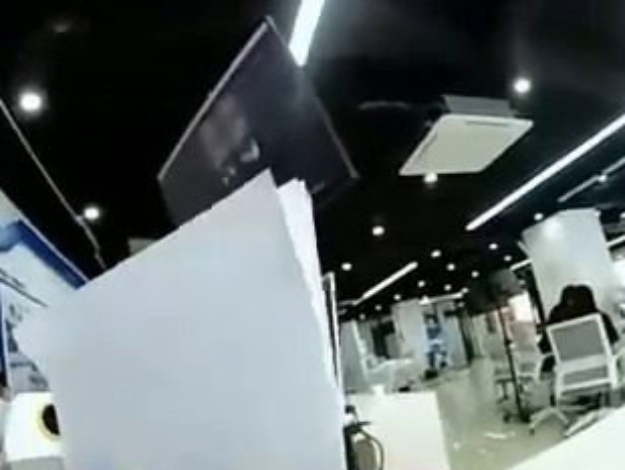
i need the depth for the spot at pixel (x=597, y=279)
I need it in centimeters.
508
closer one? the spot at pixel (x=545, y=370) / the spot at pixel (x=394, y=23)
spot at pixel (x=394, y=23)
What's the straight distance from the spot at pixel (x=597, y=279) over to the spot at pixel (x=430, y=416) in centimeters?
479
Which one is closer up, the spot at pixel (x=430, y=416) or the spot at pixel (x=373, y=49)?
spot at pixel (x=430, y=416)
Estimate how far from the lens the spot at pixel (x=361, y=87) is. I need it in centimeters.
292
what is distance of the spot at pixel (x=244, y=1) to the camera
I need it in centimeters.
206
